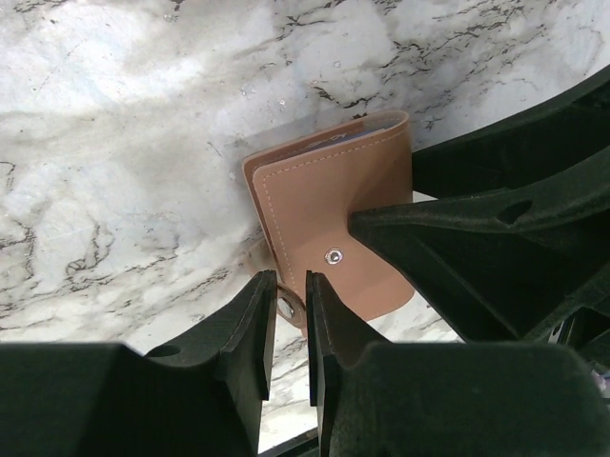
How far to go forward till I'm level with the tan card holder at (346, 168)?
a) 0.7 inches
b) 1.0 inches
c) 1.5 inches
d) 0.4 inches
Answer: c
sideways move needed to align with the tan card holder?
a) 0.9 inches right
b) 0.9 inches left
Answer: a
